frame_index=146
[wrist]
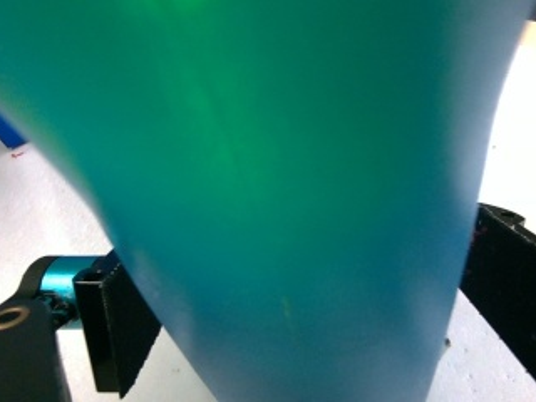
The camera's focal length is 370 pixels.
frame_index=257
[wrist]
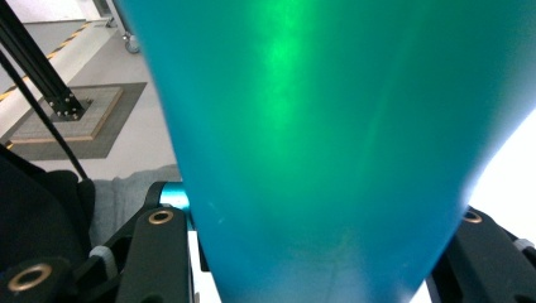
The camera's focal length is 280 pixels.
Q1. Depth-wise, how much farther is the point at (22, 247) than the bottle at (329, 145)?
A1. Around 17.8 cm

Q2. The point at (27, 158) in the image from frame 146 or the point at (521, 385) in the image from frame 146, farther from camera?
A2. The point at (27, 158) in the image from frame 146

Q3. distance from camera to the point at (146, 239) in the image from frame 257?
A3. Around 6.6 cm

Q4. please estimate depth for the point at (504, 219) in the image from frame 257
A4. Around 21.5 cm

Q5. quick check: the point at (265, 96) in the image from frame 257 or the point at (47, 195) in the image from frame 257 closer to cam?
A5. The point at (265, 96) in the image from frame 257

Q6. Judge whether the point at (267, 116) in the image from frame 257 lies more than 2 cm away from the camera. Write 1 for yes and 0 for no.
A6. 1

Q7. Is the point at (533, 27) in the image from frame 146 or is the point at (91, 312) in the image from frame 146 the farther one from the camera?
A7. The point at (533, 27) in the image from frame 146

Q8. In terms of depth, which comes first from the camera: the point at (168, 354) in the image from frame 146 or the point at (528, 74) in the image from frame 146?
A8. The point at (168, 354) in the image from frame 146

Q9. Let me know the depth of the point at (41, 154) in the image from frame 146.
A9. Around 29.9 cm

